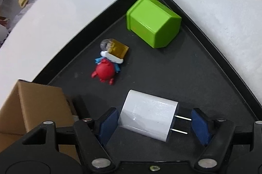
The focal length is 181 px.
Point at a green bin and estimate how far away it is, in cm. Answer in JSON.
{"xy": [153, 25], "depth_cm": 19.9}
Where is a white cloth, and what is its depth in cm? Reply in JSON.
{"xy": [235, 9], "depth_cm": 20.7}
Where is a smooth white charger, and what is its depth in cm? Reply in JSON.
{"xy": [148, 118], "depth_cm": 12.8}
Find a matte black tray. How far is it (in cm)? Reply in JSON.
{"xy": [210, 63], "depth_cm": 20.4}
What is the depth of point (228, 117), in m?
0.181
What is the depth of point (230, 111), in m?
0.182
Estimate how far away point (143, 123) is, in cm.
12.7
